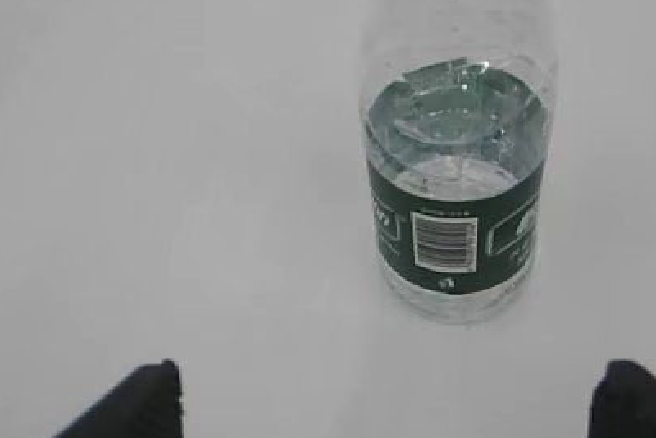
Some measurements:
For a straight-on approach to the bottle at pixel (458,48), shift the end effector 23 millimetres right and 26 millimetres up.
Projected onto the approach axis, the distance from the fingertips to the bottle at pixel (458,48) comes to 116 millimetres.
